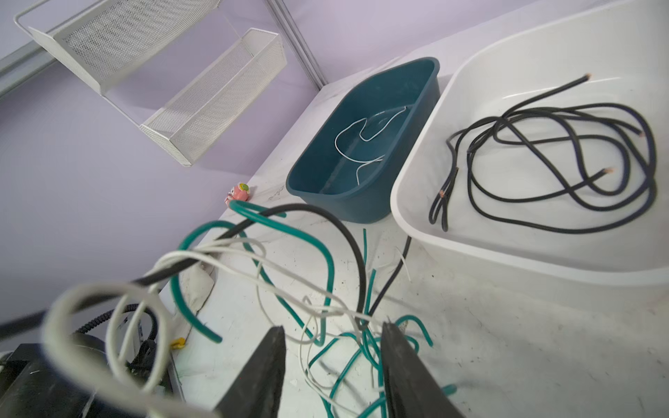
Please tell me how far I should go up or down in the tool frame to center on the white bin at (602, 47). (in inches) It's 4.3 inches up in the gripper's frame.
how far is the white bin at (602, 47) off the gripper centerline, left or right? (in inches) That's 9.8 inches right.
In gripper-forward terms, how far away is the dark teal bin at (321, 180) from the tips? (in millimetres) 290 millimetres.
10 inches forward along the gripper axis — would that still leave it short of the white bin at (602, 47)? no
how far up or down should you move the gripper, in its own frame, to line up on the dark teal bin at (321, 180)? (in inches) Move the gripper 2.1 inches down.
